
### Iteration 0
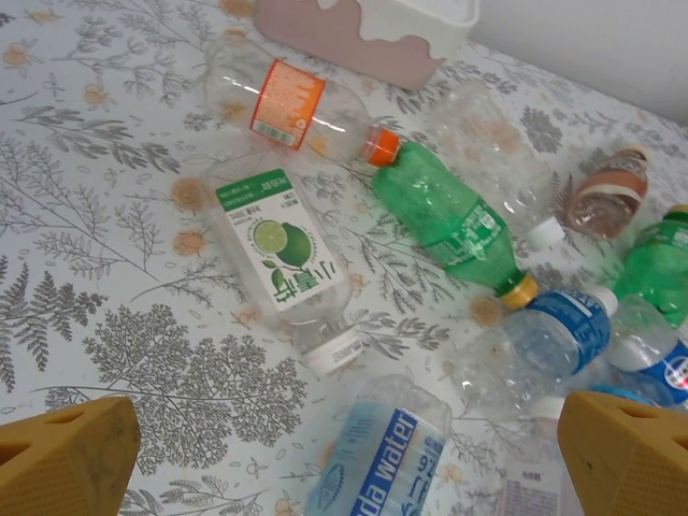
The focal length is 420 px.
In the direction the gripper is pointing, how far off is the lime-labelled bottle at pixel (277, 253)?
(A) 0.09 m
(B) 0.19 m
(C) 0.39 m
B
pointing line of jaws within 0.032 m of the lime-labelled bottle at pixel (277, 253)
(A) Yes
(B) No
B

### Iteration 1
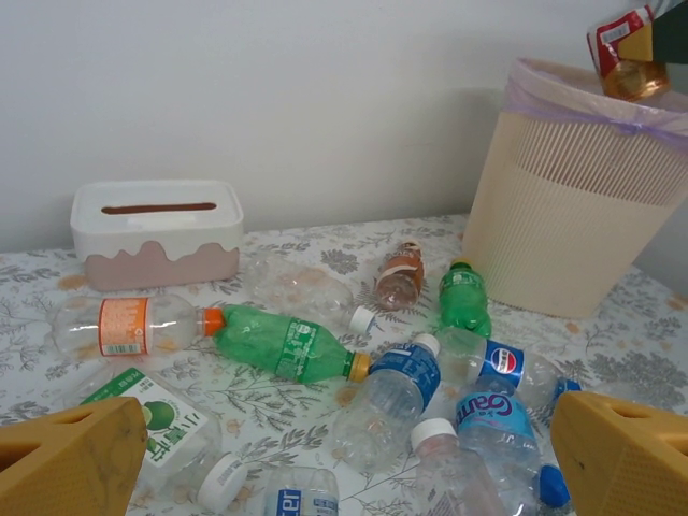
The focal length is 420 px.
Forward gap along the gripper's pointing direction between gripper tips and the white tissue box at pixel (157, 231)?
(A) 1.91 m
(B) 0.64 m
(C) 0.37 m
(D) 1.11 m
C

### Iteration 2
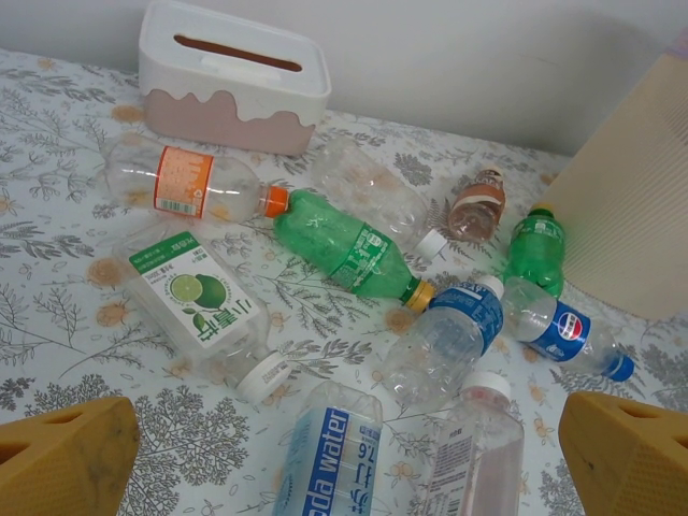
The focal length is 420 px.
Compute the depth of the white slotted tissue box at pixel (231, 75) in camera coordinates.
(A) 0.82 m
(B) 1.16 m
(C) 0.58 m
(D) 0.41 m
D

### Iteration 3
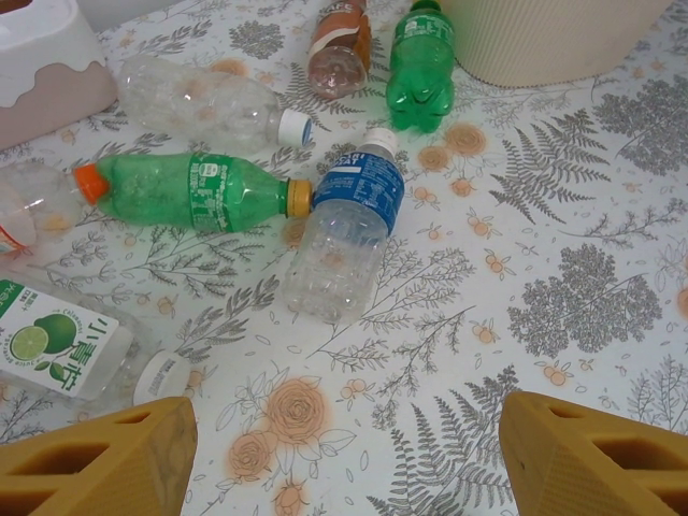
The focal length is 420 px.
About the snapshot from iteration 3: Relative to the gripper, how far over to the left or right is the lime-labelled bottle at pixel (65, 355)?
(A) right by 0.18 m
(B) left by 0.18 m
B
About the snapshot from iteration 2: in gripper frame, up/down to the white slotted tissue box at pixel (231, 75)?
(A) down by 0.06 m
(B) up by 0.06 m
B
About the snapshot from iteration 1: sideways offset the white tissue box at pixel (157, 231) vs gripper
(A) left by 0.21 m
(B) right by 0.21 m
A
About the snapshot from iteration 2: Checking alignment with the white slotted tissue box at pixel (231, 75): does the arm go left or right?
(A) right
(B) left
B
